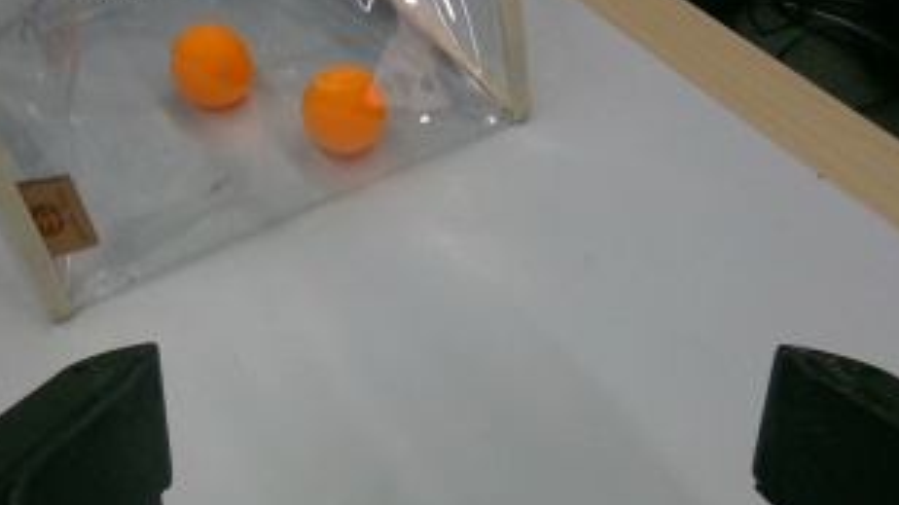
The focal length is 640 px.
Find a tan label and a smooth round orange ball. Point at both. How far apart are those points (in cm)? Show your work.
Tan label: at (51, 194), depth ≈ 22.6 cm
Smooth round orange ball: at (208, 59), depth ≈ 31.0 cm
Gap in the image plane ≈ 8.9 cm
Depth gap = 31.0 - 22.6 = 8.4 cm
Total distance = √(gap in the image plane² + depth gap²) = √(8.9² + 8.4²) = 12.2 cm
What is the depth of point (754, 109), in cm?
38.1
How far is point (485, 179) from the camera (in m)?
0.312
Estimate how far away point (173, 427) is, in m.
0.235
